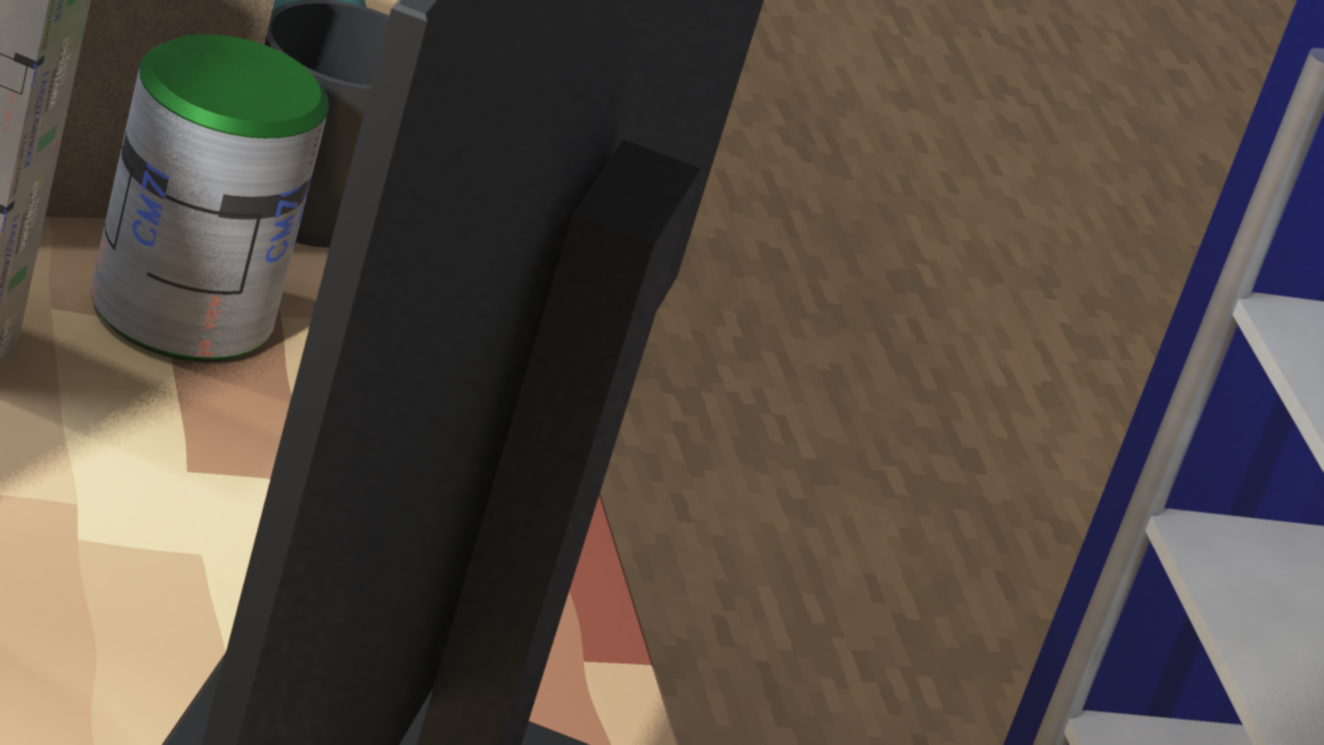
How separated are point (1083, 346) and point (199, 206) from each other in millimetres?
2333

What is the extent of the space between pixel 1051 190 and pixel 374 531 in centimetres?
306.3

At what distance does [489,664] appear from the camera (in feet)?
3.832

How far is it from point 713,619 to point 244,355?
1664 millimetres

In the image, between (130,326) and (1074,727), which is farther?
(1074,727)

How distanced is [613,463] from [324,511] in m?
2.431

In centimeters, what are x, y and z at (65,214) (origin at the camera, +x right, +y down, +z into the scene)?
(-24.4, -6.5, 156.2)

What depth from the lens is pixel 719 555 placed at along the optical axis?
3.232 metres

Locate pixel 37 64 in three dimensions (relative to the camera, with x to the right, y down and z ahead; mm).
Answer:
(-225, -111, 1372)

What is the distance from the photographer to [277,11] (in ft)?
5.189

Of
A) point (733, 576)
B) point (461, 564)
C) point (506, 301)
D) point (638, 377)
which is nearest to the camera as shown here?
point (506, 301)

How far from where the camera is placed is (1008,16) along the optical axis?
432.1cm

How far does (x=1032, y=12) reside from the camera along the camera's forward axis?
14.261 ft

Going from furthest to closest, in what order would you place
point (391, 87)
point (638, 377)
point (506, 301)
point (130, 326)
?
point (638, 377), point (130, 326), point (506, 301), point (391, 87)

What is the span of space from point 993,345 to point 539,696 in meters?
2.327

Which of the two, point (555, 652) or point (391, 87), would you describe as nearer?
point (391, 87)

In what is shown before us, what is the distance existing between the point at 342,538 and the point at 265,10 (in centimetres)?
65.6

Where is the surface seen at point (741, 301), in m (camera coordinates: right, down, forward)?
(0.076, -0.068, 3.610)

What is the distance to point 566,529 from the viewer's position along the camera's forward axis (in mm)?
1141

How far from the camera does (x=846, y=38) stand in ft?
13.645

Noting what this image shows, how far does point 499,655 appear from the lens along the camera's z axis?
3.824 feet

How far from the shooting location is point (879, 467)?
342.1 cm

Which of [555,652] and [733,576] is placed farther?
[733,576]
